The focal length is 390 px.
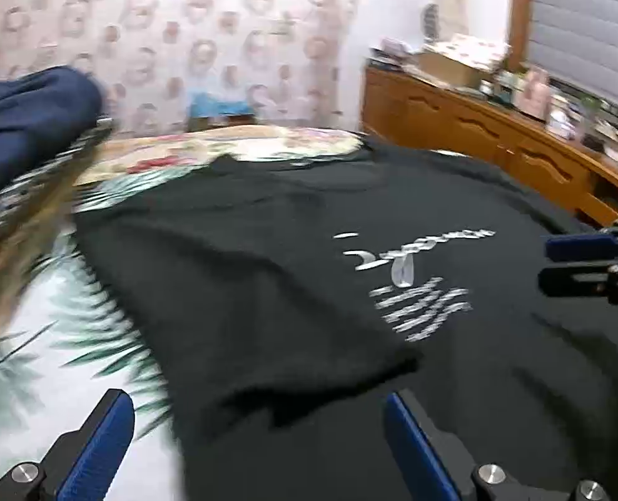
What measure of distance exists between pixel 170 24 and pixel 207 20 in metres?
0.189

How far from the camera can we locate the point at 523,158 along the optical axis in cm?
131.9

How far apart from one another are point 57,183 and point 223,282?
155mm

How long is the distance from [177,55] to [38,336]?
191.2 centimetres

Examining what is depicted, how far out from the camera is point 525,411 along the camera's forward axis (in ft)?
0.568

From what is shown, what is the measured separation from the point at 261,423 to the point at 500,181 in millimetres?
411

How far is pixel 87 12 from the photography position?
138.2cm

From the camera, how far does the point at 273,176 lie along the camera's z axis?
0.373m

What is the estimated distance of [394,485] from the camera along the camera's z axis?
13.7cm

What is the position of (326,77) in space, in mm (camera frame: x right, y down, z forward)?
(125, -992, 2069)

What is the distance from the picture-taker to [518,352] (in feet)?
0.689

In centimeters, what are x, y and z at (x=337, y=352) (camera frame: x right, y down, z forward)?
(1.5, 5.2, 19.6)

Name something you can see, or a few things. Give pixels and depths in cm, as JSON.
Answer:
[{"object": "leaf-print bedspread", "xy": [30, 440], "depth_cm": 13.1}]

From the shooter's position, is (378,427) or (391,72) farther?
(391,72)

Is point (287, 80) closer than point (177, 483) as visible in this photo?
No

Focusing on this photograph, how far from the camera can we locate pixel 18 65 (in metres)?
1.338

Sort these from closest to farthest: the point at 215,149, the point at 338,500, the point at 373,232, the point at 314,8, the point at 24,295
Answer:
the point at 338,500
the point at 24,295
the point at 373,232
the point at 215,149
the point at 314,8

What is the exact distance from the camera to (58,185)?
247 mm
